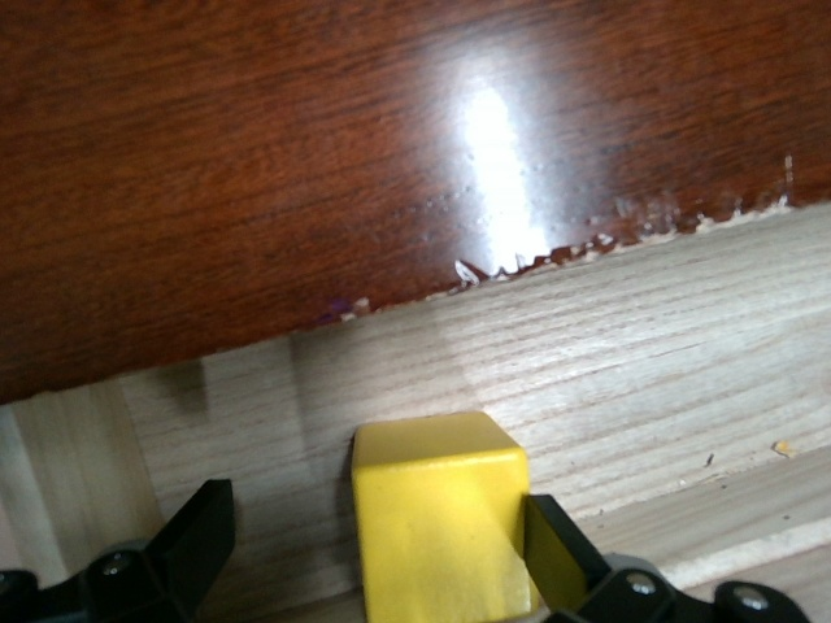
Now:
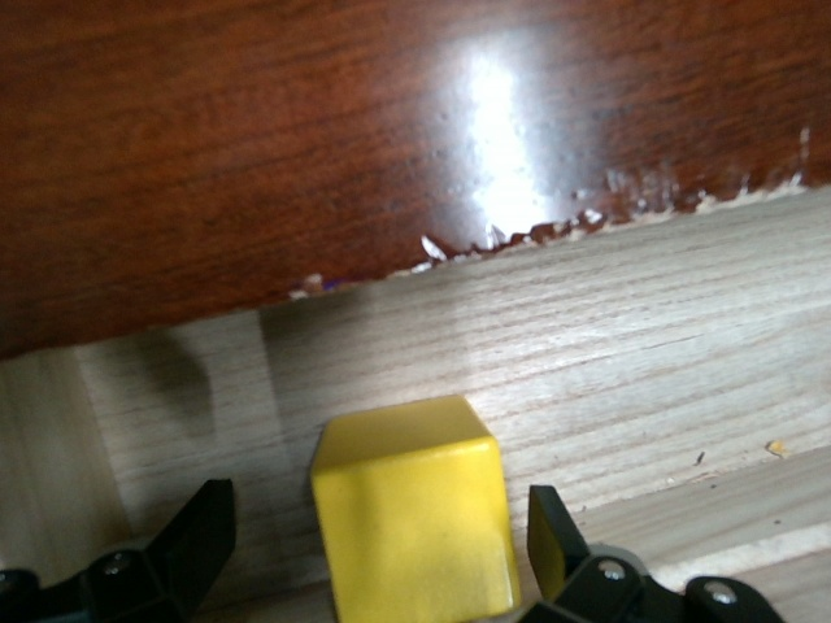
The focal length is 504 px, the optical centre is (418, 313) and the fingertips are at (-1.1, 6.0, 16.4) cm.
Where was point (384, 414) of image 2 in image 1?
[411, 426]
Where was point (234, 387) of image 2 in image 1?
[267, 405]
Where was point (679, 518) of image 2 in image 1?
[693, 517]
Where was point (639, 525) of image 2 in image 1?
[655, 525]
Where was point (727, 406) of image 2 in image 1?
[733, 409]
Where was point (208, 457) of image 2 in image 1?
[243, 473]
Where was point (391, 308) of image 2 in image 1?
[412, 326]
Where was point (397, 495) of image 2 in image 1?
[431, 497]
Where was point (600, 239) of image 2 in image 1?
[611, 258]
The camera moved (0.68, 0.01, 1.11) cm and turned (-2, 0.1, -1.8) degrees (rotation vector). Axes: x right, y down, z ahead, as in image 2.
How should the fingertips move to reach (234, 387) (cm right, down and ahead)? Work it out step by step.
Same point in image 1: (267, 405)
Lens distortion: small
Without the rotation = (267, 405) rotated by (2, -0.1, 1.8) degrees = (264, 382)
Disparity in x = 264 − 234 = 30 px
Pixels from centre = 264 − 418 = -154 px
Depth = (focal length × move right − pixels from centre × move ahead) ÷ disparity = (504 × 0.68 − (-154) × 1.11) ÷ 30 = (342.72 − (-170.94)) ÷ 30 = 513.66 ÷ 30 = 17.1 cm
Right of the camera = (x − centre x) × depth ÷ focal length = (234 − 418) × 17.1 ÷ 504 = -6.2 cm
Down from the camera = (y − centre y) × depth ÷ focal length = (387 − 313) × 17.1 ÷ 504 = 2.5 cm
From the fingertips = (right, down, depth) − fingertips = (-6.2, 2.5, 17.1) − (-1.1, 6.0, 16.4) = (-5.1, -3.5, 0.7) cm
Would the fingertips close on that exact spot? no
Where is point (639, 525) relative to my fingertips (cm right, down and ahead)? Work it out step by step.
Same point in image 1: (655, 525)
Lens distortion: small
Without the rotation = (655, 525) rotated by (2, -0.1, 1.8) degrees = (644, 512)
Disparity in y = 512 − 525 = -13 px
Pixels from centre = 512 − 313 = 199 px
Depth = (focal length × move down − pixels from centre × move ahead) ÷ disparity = (504 × 0.01 − 199 × 1.11) ÷ (-13) = (5.04 − 220.89) ÷ (-13) = -215.85 ÷ (-13) = 16.6 cm
Right of the camera = (x − centre x) × depth ÷ focal length = (639 − 418) × 16.6 ÷ 504 = 7.3 cm
Down from the camera = (y − centre y) × depth ÷ focal length = (525 − 313) × 16.6 ÷ 504 = 7.0 cm
From the fingertips = (right, down, depth) − fingertips = (7.3, 7.0, 16.6) − (-1.1, 6.0, 16.4) = (8.4, 1.0, 0.2) cm
Would the fingertips close on that exact spot? no
